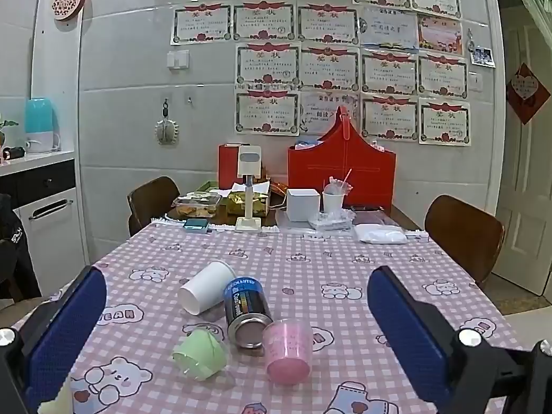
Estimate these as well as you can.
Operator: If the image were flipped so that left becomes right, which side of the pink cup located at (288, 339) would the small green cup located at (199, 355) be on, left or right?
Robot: Right
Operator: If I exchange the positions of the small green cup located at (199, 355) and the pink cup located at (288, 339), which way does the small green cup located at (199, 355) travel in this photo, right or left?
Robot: Right
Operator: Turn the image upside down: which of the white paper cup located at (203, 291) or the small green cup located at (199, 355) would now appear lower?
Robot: The white paper cup
